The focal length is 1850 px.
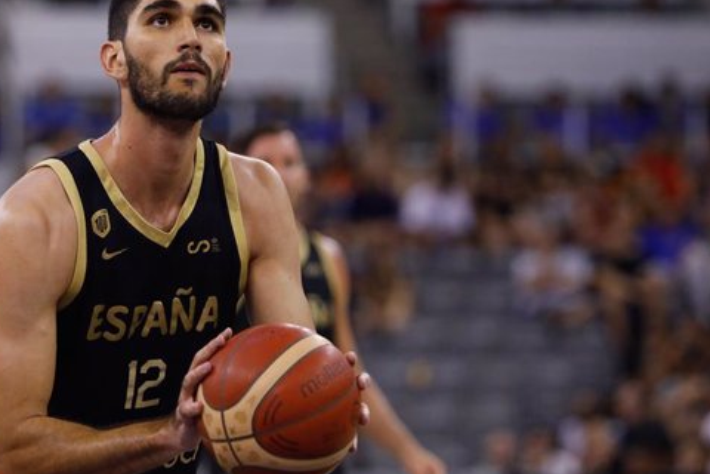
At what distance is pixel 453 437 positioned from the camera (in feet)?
53.8

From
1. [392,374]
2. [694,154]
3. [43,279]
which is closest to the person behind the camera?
[43,279]

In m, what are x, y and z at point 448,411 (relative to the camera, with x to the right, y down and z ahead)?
(0.84, 1.56, 16.57)

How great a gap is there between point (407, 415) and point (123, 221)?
38.1 ft

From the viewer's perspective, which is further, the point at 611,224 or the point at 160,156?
the point at 611,224

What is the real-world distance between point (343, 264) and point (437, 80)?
15.7 metres

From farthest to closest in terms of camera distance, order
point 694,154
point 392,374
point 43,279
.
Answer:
1. point 694,154
2. point 392,374
3. point 43,279

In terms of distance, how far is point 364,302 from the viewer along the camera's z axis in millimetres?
16830

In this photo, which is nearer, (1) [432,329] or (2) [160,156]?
(2) [160,156]

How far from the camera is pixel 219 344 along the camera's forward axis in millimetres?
4522

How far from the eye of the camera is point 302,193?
799 cm

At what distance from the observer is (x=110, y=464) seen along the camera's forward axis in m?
4.59

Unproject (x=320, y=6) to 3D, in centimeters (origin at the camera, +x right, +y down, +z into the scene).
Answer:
(-46, -306, 2462)

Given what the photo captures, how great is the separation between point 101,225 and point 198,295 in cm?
34

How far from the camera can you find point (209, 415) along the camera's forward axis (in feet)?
14.6

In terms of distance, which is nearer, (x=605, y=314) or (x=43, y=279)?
(x=43, y=279)

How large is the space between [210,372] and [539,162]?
1521 centimetres

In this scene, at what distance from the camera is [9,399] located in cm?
467

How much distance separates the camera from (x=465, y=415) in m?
16.6

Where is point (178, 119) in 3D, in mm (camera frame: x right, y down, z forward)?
(-461, -307, 4818)

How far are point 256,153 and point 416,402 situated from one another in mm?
8874

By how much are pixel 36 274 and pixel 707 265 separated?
1420cm

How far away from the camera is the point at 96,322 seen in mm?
4860
